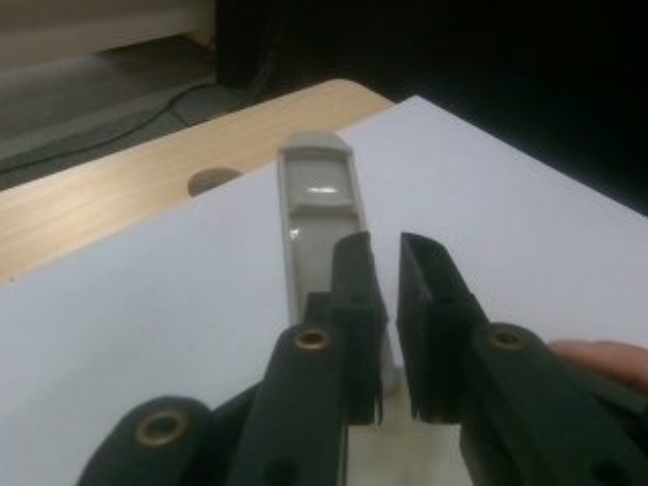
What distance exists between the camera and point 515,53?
2.242 ft

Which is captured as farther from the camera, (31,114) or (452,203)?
(31,114)

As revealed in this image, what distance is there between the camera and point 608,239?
34.2 centimetres

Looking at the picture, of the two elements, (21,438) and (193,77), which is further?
(193,77)

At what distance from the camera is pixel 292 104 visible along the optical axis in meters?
0.465

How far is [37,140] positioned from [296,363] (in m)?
1.669

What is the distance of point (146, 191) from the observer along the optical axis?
340 mm

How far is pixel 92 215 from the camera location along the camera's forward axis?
1.037ft

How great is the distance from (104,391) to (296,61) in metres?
1.137

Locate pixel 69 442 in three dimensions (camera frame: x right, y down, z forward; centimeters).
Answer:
(-10.9, 8.6, 19.3)

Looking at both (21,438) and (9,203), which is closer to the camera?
(21,438)

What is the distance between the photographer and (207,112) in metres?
1.686

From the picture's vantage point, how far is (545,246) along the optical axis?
1.073 ft

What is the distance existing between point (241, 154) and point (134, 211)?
0.353 feet

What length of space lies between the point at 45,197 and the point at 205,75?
1.718 meters

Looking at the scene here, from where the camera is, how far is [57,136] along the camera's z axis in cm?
145.1

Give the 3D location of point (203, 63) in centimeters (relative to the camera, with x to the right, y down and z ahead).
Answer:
(-52.6, -78.6, 194.5)
